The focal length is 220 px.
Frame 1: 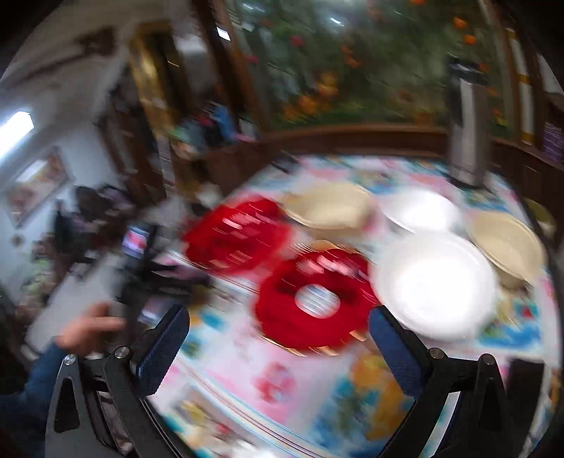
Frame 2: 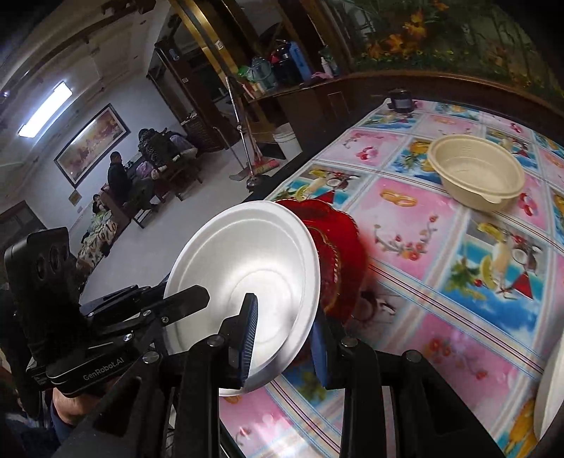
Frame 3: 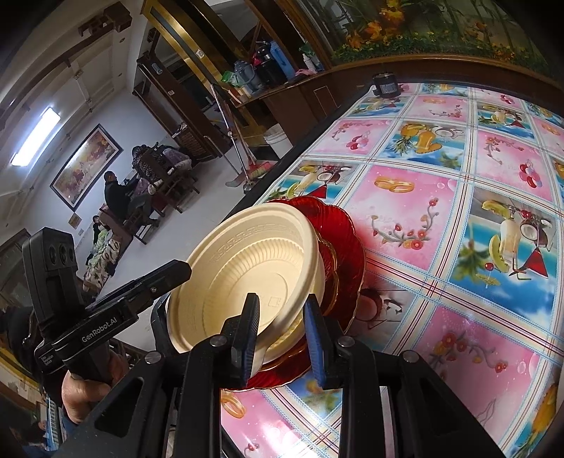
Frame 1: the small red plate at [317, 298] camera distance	27 cm
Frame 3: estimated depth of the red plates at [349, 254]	16 cm
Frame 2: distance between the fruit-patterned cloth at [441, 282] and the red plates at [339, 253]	11 cm
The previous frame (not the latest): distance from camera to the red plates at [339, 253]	19 cm
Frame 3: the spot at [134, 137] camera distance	350 cm
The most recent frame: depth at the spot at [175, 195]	290 cm
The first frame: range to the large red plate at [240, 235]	42 cm
